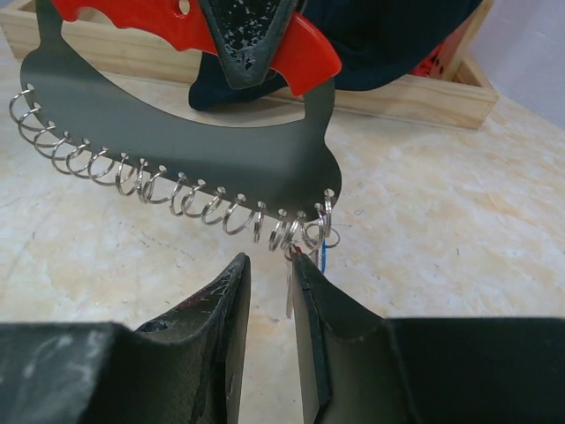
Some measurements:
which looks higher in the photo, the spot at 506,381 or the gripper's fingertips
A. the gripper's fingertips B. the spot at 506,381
A
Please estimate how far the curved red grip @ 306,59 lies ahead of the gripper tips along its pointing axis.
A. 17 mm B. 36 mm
B
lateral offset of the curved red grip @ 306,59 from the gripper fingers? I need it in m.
Right: 0.012 m
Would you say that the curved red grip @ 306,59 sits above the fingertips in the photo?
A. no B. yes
B
